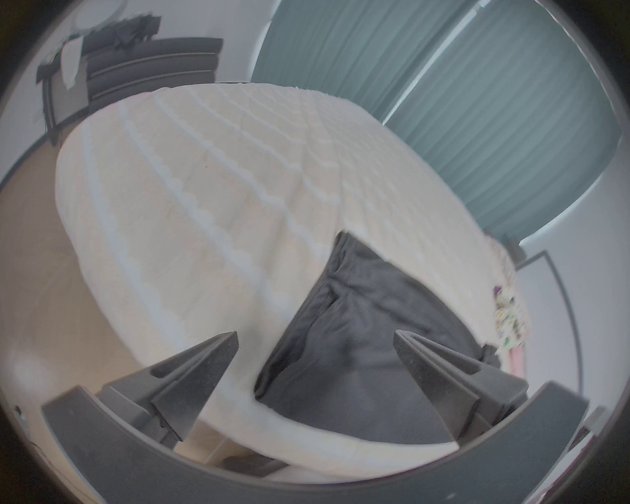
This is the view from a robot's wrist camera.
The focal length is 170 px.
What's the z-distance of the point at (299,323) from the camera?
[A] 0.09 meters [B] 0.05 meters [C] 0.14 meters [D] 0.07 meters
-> C
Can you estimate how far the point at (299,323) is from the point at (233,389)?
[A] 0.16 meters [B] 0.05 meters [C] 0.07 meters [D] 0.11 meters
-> C
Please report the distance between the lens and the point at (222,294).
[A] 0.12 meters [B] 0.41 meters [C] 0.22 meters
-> A
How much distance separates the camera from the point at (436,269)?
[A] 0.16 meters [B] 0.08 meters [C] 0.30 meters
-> C
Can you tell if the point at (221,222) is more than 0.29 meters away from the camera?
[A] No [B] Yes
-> A
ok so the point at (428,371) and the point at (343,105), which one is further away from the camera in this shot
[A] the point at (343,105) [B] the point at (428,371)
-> A
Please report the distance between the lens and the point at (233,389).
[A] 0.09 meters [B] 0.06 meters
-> A
